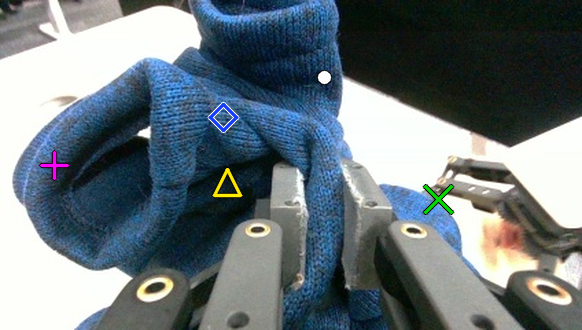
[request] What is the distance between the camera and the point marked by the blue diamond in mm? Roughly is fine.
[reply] 92mm.
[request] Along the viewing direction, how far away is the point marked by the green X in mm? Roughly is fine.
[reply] 258mm.
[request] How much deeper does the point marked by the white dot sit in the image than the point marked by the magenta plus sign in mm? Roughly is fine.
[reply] 29mm.
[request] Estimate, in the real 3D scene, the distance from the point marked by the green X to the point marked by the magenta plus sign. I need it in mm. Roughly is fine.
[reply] 263mm.
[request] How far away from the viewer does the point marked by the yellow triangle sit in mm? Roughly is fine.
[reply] 109mm.
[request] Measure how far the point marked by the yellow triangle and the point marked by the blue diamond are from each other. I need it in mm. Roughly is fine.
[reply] 27mm.
